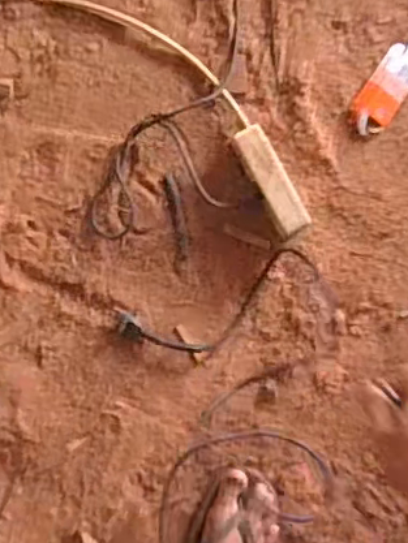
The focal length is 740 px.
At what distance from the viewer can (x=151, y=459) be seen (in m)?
1.059

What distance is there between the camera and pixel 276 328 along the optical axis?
1058 mm

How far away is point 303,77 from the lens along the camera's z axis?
1038 millimetres

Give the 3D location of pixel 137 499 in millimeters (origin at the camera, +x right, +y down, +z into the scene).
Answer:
(-89, 315, 1062)

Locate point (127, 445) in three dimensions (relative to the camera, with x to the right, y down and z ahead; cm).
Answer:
(-10.4, 24.1, 106.0)

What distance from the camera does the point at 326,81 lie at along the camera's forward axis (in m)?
1.044

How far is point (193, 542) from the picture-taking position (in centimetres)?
105.4

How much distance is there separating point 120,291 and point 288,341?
24.8cm

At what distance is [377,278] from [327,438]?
0.243 metres

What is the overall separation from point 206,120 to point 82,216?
0.709ft

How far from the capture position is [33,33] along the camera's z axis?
1002 mm

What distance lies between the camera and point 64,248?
1.033 m

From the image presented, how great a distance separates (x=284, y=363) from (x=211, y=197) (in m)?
0.261

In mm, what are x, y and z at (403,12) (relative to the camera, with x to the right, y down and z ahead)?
(297, -387, 1056)

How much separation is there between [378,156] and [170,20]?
355mm

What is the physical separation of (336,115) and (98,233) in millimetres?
379

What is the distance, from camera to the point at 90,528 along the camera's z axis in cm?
106.9

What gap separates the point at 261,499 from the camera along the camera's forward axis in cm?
106.3
